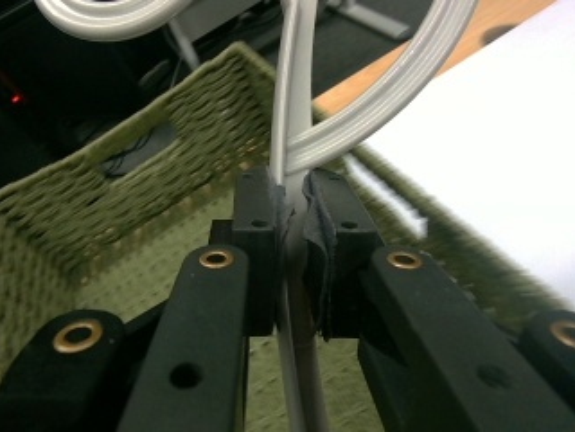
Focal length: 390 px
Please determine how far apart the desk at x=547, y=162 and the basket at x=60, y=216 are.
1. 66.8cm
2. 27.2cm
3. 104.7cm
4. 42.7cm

4

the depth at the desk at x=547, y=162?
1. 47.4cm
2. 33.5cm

2

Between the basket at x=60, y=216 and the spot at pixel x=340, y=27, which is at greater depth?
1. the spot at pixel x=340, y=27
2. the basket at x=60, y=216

1

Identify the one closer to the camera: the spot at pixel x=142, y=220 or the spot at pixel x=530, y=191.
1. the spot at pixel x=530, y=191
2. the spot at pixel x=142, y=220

1

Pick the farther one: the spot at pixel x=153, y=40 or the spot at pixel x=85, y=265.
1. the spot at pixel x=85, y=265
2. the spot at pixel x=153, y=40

2

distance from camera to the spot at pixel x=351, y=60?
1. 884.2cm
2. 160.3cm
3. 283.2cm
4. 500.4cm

2

